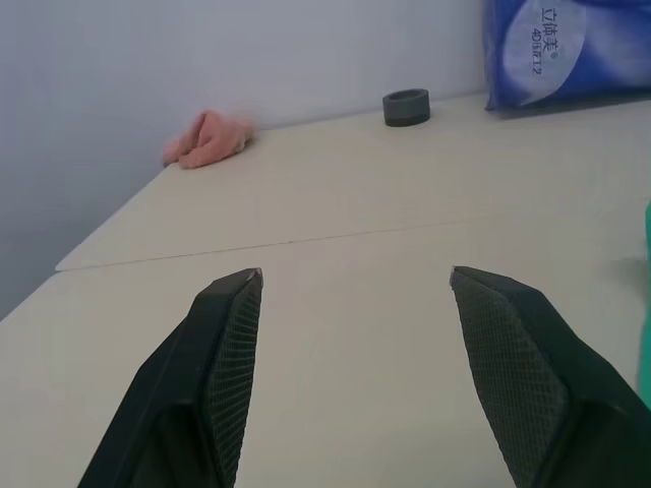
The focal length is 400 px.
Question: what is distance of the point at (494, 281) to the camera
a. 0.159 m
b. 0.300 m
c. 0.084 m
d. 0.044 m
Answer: c

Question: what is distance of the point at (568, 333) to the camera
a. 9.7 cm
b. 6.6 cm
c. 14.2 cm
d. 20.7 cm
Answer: b

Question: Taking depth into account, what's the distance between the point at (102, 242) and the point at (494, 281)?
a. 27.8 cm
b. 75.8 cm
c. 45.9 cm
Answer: c

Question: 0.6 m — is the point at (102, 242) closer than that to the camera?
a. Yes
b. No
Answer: a

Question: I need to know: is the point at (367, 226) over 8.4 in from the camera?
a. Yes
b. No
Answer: a

